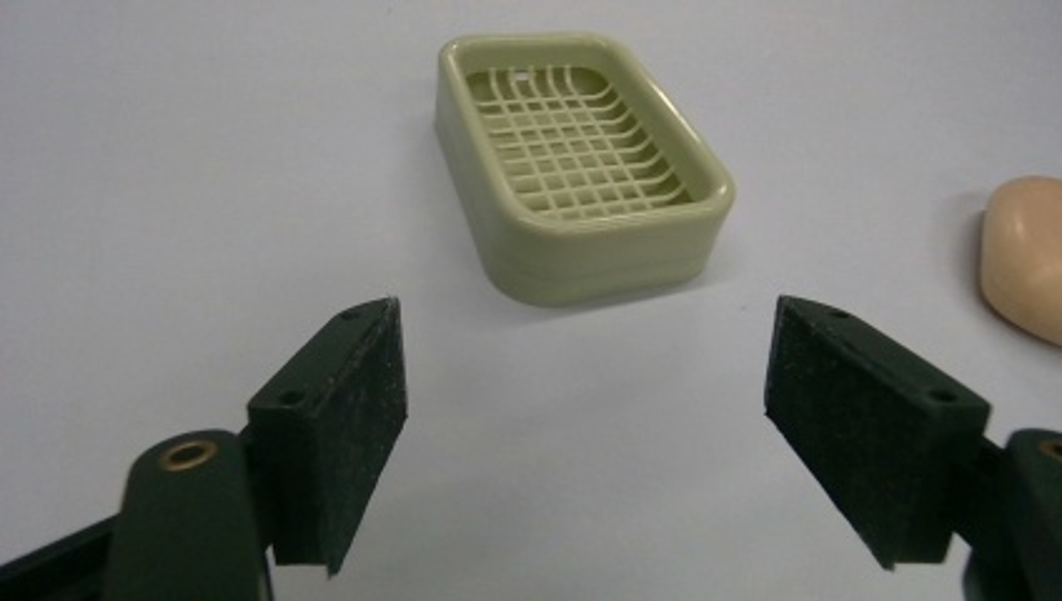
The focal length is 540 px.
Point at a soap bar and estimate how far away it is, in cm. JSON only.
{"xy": [1028, 256], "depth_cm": 19.8}
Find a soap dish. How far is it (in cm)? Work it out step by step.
Location: (582, 161)
Opposite edges: (461, 199), (683, 120)
Span in the image = √((683 - 461)² + (199 - 120)²) = 236 px
Actual span ≈ 8.9 cm
Distance from the camera = focal length × actual span / span in the image = 540 × 8.9 / 236 = 20.4 cm
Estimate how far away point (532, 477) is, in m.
0.144
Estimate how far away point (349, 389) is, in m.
0.075
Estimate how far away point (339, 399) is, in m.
0.072
